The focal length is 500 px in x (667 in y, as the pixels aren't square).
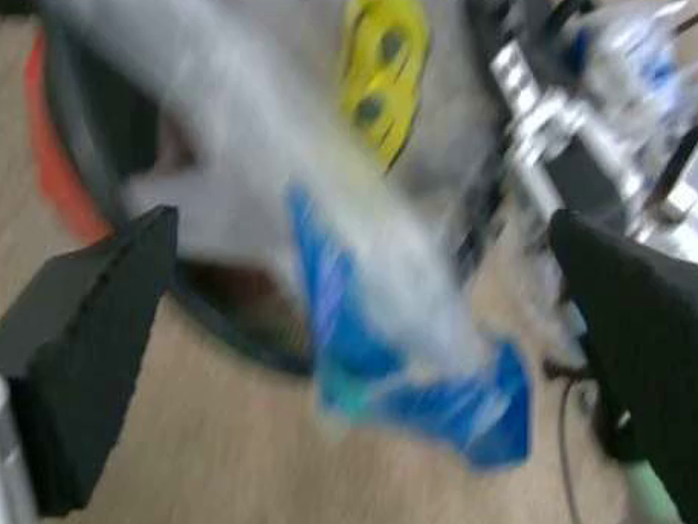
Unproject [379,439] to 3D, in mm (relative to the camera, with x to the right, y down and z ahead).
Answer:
(39, 170, 652)

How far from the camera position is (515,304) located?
3.022ft

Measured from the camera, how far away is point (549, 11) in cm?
124.5

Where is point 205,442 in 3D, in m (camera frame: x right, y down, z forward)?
(-0.149, 0.140, 0.516)

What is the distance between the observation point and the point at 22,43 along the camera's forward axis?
0.517 m

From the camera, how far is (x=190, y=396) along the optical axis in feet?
1.709

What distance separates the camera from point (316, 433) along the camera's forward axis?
1.964ft

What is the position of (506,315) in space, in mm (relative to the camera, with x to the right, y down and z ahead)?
(278, 70, 898)

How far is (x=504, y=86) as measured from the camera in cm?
25.5

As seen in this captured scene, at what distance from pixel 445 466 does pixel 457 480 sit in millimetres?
25

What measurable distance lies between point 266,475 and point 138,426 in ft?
0.470

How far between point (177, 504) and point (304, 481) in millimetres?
146

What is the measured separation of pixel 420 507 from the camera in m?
0.658

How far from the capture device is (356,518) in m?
0.595

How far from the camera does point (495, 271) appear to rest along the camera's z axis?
3.008 feet
